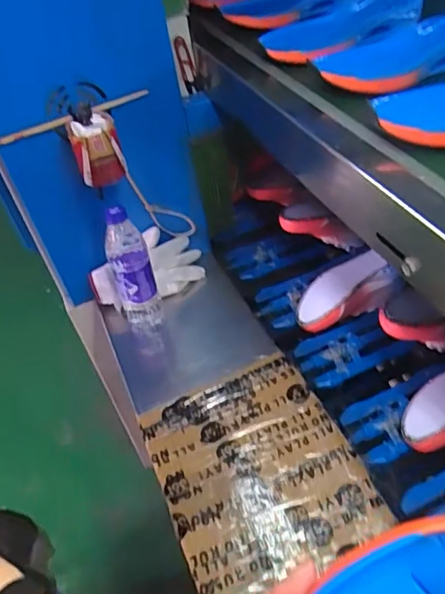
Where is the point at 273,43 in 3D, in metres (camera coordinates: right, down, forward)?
(0.070, -0.349, 0.689)

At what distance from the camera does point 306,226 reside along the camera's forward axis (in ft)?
2.965

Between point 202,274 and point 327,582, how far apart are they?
734 mm

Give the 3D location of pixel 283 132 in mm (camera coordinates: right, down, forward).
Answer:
(94, -253, 782)

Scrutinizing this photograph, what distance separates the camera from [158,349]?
0.921 meters

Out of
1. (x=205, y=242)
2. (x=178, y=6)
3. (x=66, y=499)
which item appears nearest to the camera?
(x=178, y=6)

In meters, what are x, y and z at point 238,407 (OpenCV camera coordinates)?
(0.024, 0.158, 0.763)

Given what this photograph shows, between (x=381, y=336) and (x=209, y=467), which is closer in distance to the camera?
(x=209, y=467)

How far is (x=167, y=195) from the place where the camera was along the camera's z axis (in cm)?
96.1

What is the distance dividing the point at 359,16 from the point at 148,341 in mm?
602

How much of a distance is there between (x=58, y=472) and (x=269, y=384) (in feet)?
4.087

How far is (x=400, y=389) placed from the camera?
2.525ft

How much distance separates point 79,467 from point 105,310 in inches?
40.36

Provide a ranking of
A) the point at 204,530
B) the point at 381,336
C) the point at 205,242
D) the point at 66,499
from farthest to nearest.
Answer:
1. the point at 66,499
2. the point at 205,242
3. the point at 381,336
4. the point at 204,530

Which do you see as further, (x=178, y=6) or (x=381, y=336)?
(x=381, y=336)

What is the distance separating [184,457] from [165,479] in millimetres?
36

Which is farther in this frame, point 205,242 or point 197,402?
point 205,242

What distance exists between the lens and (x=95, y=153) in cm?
71.8

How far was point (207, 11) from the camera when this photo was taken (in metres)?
0.814

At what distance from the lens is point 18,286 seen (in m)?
2.108

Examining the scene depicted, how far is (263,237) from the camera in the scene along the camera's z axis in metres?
1.037

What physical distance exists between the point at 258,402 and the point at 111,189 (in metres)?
0.409

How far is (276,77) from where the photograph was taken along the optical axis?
67.0 centimetres
